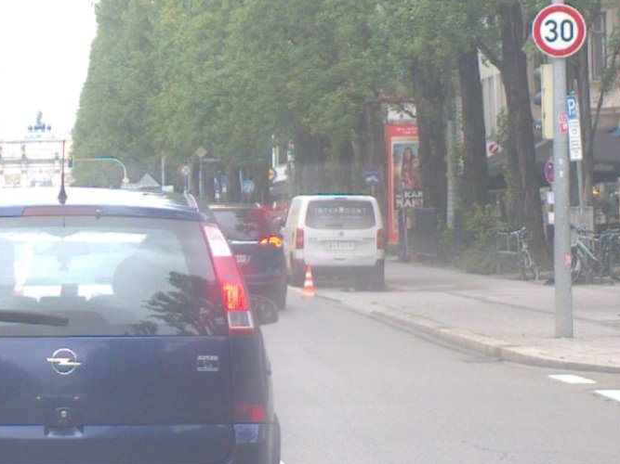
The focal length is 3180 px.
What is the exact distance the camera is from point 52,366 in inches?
452

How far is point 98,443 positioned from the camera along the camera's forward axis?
1143 centimetres

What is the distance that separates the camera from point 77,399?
11.5 m

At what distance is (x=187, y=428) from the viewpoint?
11.5 m

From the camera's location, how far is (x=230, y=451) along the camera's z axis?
11597 mm

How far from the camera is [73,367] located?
1148cm

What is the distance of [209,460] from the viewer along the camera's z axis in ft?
37.8
